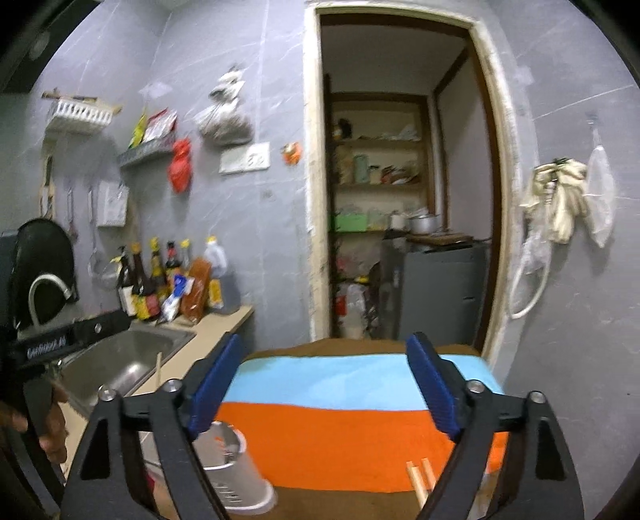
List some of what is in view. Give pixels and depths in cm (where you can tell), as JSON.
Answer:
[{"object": "wall", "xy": [613, 280]}, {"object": "holder", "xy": [227, 468], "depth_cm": 14.7}, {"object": "cloth", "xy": [340, 431], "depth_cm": 31.3}, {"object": "grey cabinet", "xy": [435, 291], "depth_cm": 113.5}, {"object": "open doorway", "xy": [400, 199], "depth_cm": 200.8}]

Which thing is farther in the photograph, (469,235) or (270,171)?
(469,235)

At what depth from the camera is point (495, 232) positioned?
0.786 m

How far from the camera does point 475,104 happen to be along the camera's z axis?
3.160ft

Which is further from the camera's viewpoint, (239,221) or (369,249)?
(369,249)

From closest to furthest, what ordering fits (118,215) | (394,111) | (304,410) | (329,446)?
(329,446), (304,410), (118,215), (394,111)

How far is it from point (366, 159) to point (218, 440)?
2.103 meters

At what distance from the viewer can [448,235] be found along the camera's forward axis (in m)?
1.284

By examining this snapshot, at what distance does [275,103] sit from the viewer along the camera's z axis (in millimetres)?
670

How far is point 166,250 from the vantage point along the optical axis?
0.831 meters

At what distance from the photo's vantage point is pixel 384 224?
196.2 centimetres

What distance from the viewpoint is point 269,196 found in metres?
0.750

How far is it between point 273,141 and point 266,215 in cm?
24.5

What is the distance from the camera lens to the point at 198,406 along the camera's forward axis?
0.065 metres

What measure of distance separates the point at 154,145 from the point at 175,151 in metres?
0.088

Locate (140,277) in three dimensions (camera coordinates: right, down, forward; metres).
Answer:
(-0.601, 0.027, 0.652)

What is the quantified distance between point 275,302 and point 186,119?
77.9 cm

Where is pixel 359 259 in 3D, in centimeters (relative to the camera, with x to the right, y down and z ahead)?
(32.1, -7.9, 207.1)
